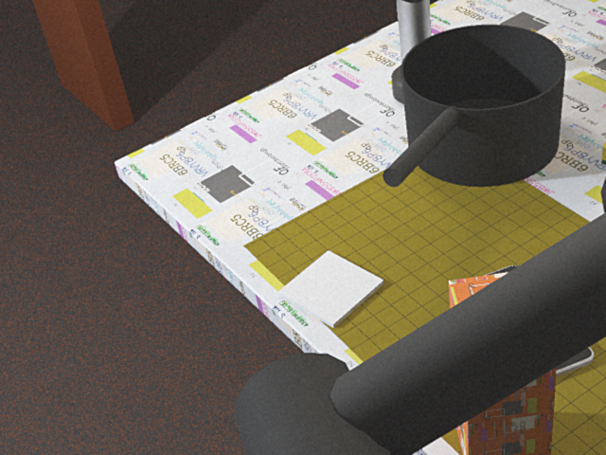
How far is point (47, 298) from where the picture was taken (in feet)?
7.184

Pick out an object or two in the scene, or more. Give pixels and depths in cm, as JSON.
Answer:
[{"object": "pot", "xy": [481, 82], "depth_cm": 127.6}]

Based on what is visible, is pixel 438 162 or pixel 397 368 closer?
pixel 397 368

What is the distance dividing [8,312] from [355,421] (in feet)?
6.276

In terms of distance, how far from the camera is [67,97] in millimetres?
2881

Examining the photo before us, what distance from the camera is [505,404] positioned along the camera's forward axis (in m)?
0.773

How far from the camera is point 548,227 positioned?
42.57 inches

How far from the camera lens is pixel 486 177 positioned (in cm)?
114.2

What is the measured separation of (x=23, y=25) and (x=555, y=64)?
254.9 centimetres

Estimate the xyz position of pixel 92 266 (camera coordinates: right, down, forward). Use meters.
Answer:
(-0.508, 0.095, 2.254)

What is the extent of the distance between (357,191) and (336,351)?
0.267 metres

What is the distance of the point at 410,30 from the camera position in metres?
1.242

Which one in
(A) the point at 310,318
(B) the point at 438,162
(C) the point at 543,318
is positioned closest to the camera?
(C) the point at 543,318

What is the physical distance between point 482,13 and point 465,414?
1176 mm

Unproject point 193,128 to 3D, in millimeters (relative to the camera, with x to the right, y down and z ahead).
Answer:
(-156, -142, 1337)

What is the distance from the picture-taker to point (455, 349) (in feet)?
1.291

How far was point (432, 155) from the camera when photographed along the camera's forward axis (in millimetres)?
1157
